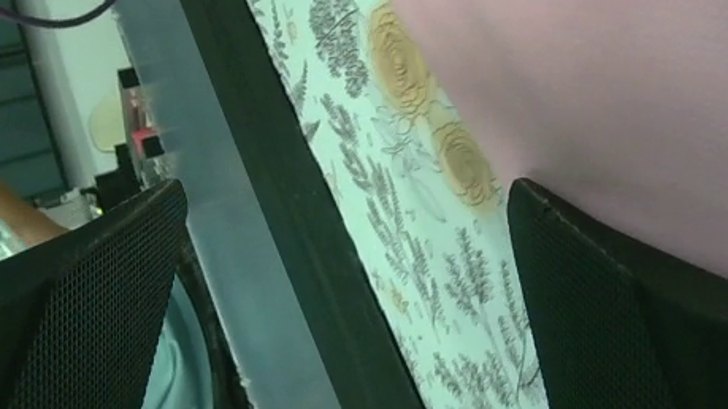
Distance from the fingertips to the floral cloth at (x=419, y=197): 0.076 meters.
